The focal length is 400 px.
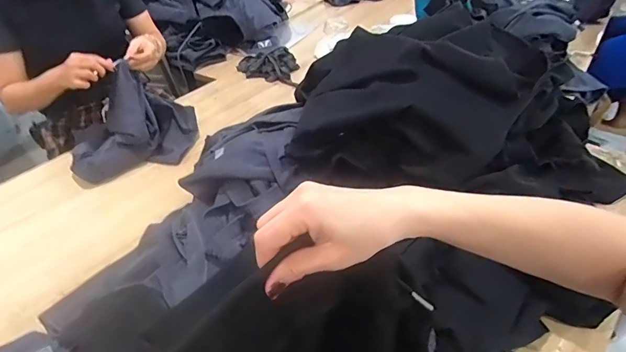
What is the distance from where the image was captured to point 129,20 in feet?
3.846

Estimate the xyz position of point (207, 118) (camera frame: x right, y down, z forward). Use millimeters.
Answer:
(-308, -168, 1168)

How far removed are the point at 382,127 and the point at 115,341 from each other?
0.525 metres

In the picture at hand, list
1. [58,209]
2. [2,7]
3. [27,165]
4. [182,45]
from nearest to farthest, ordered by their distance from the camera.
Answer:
[58,209], [2,7], [182,45], [27,165]

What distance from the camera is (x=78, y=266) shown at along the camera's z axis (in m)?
0.777

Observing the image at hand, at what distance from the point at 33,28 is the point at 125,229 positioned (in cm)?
62.4

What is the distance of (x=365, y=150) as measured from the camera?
2.165 feet

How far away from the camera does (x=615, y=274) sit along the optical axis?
1.037ft

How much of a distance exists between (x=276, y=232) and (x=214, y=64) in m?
1.347

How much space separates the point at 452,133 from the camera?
0.612 meters

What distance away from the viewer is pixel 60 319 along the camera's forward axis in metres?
0.680

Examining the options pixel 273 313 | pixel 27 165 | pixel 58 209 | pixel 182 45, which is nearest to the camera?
pixel 273 313

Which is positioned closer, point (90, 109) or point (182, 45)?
point (90, 109)

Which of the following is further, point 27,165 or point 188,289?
point 27,165

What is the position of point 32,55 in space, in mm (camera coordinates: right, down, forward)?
(-729, -313, 1044)

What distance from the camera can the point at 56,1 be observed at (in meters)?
1.026

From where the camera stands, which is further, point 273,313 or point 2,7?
point 2,7

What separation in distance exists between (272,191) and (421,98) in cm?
29.7

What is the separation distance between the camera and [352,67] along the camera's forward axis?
0.705 meters

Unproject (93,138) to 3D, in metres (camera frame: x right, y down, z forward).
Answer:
(-0.556, -0.095, 1.019)

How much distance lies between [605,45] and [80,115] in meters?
1.742

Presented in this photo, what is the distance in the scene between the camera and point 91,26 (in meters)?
1.082

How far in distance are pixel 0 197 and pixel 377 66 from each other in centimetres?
91.4
